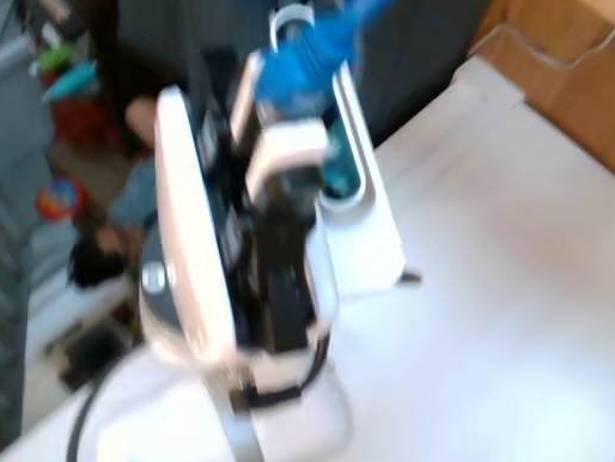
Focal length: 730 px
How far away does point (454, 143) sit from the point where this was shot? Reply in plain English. I'd estimate 6.3 feet.
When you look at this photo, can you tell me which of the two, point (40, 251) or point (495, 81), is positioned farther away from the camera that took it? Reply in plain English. Point (40, 251) is more distant.
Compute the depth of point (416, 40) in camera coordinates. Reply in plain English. Close to 5.2 feet.
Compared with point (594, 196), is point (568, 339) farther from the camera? No.
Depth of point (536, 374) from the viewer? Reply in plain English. Estimated at 5.1 feet.
